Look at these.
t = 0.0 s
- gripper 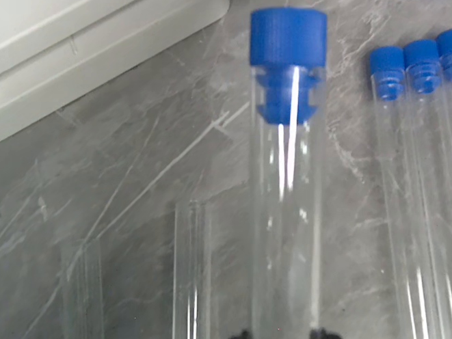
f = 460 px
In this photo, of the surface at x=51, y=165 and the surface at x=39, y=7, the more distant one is the surface at x=51, y=165.
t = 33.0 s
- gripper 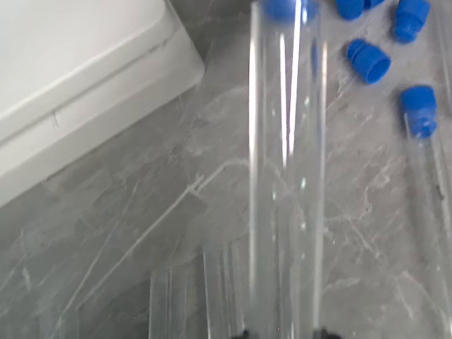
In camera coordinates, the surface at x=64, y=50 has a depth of 20.6 cm.
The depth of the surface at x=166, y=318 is 21.7 cm.
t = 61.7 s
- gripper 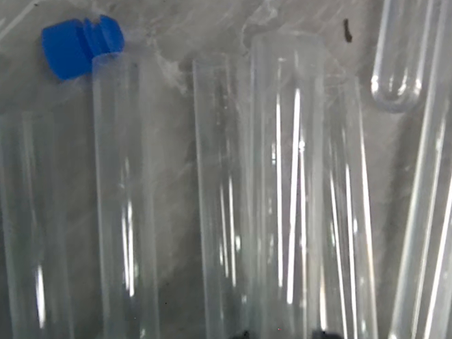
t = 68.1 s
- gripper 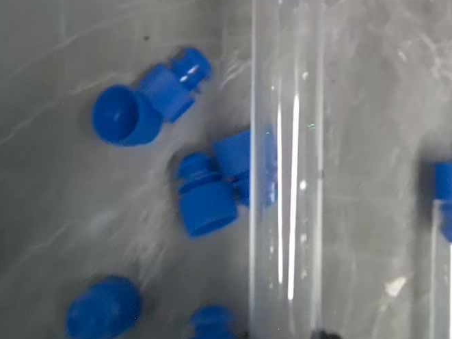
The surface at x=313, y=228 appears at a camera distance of 13.4 cm.
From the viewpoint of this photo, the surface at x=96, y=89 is 15.5 cm away.
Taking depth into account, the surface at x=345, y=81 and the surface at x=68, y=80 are 9.0 cm apart.
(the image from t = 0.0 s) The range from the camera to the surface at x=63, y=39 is 21.7 cm.
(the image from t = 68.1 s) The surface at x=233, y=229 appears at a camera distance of 14.3 cm.
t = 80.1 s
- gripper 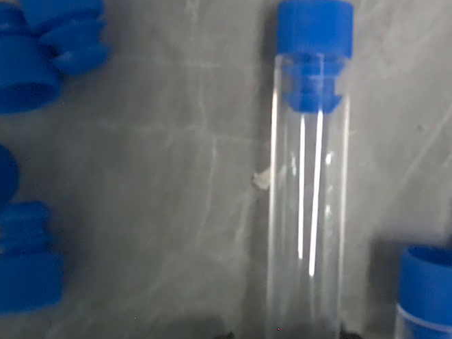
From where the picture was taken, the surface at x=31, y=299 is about 10.5 cm away.
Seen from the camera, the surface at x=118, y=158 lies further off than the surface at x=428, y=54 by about 2.1 cm.
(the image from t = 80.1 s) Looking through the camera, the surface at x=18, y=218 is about 10.6 cm away.
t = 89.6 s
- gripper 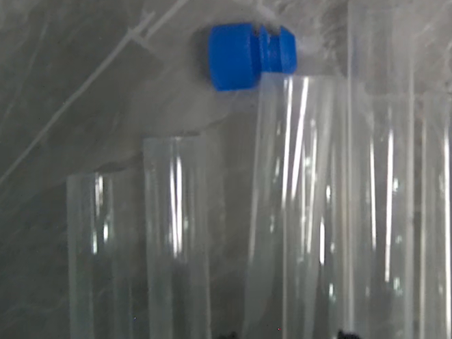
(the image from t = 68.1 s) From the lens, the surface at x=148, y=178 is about 15.0 cm away.
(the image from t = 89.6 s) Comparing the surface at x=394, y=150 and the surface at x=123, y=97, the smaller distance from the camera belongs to the surface at x=394, y=150.
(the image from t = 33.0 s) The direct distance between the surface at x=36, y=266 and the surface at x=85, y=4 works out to 11.9 cm.
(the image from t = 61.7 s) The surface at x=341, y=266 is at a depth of 13.2 cm.
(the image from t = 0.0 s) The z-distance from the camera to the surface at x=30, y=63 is 21.9 cm.
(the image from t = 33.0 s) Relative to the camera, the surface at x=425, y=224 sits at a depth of 19.1 cm.
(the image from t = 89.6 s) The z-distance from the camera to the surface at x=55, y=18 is 13.9 cm.
